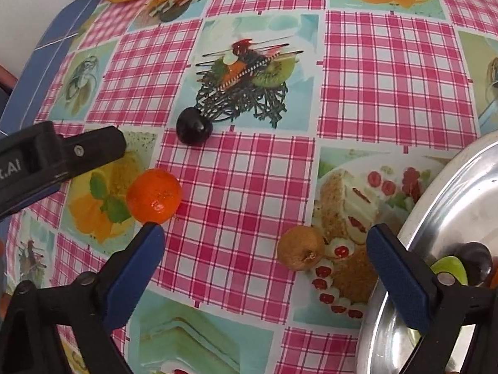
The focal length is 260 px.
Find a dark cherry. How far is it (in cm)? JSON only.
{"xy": [194, 126], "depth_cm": 17.5}
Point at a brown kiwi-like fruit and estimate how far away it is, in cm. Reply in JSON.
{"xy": [301, 248], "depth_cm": 12.8}
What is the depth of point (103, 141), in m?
0.110
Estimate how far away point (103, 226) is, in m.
0.189
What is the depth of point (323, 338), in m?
0.124
